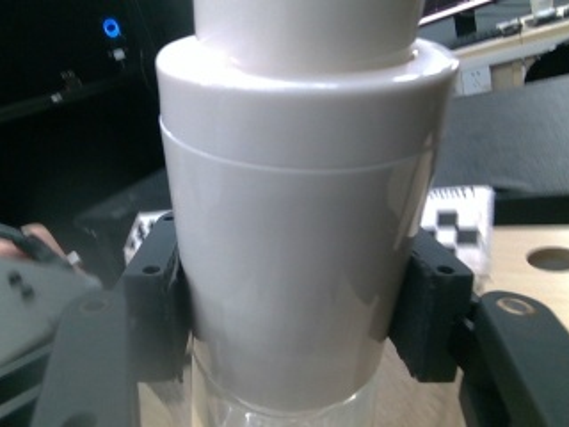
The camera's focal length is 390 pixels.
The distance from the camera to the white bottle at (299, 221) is 6.0 centimeters.
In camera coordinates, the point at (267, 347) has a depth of 7.3 centimeters.
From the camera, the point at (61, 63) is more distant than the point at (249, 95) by 126.8 centimeters.
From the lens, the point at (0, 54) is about 114.9 centimeters away.
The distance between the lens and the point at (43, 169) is 127.5 centimeters.
